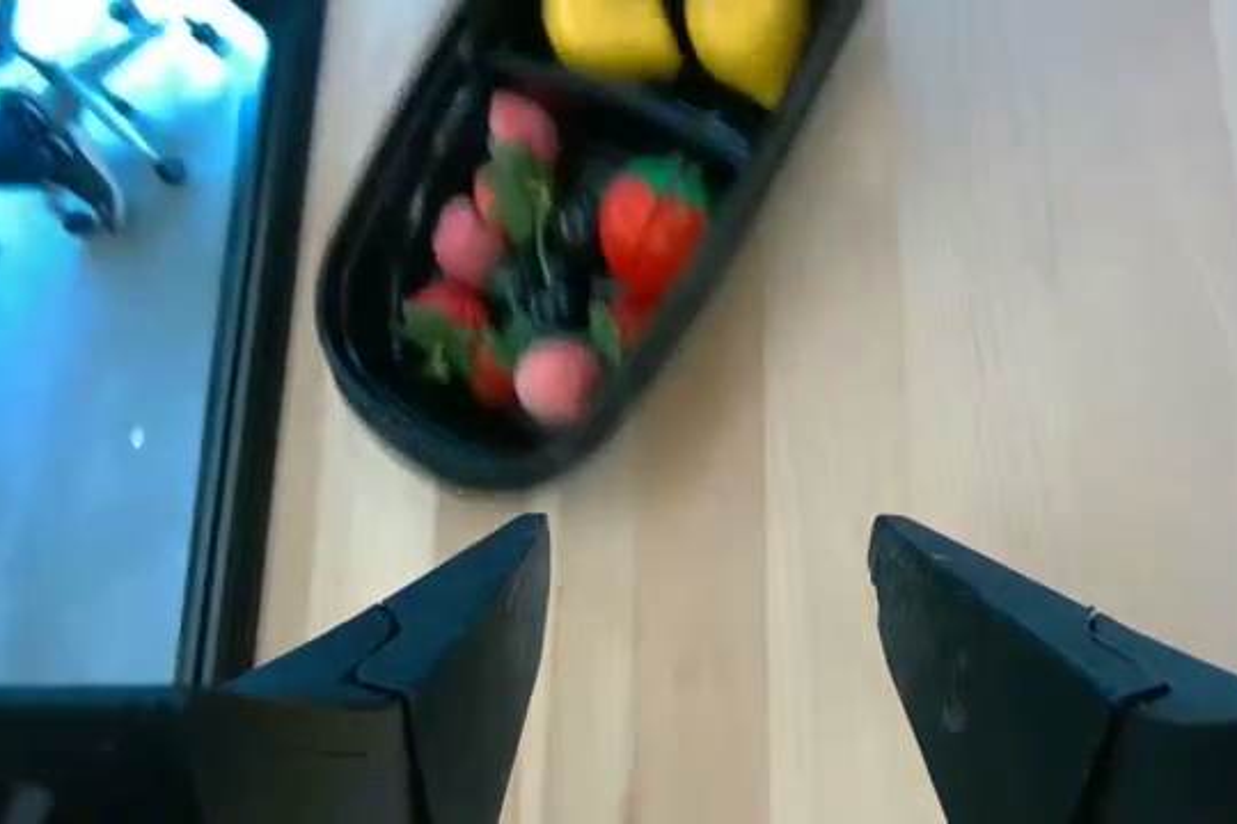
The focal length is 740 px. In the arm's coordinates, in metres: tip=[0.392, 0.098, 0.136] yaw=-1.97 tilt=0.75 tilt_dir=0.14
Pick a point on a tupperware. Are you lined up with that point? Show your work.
Tupperware: pixel (576, 230)
Going straight down, the gripper lands at: (878, 590)
Error right in the picture ≈ -0.094 m
Error up in the picture ≈ 0.135 m
Picture right, in the arm's axes = (cos(yaw), sin(yaw)) = (cos(-1.97), sin(-1.97)) = (-0.389, -0.921)
Picture up, in the arm's axes = (-sin(yaw), cos(yaw)) = (0.921, -0.389)
Move = error right × picture right + error up × picture up = -0.094 × (-0.389, -0.921) + 0.135 × (0.921, -0.389) = (0.161, 0.034) m
Target = tip + move = (0.392, 0.098) + (0.161, 0.034) = (0.553, 0.132) m
Length of the move = √(0.161² + 0.034²) = 0.165 m
Lined up (within 0.02 m)? 0.165 ≥ 0.02, so no
